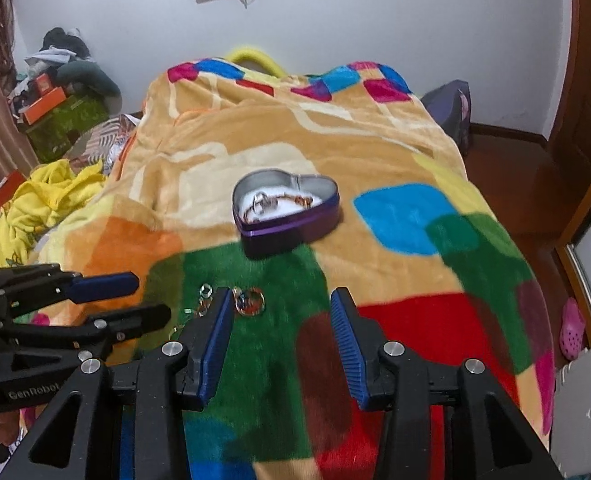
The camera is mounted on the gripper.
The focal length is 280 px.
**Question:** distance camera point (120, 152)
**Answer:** about 62.7 centimeters

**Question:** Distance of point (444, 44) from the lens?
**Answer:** about 108.5 centimeters

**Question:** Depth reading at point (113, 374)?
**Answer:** about 6.6 centimeters

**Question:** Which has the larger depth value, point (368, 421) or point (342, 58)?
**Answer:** point (342, 58)

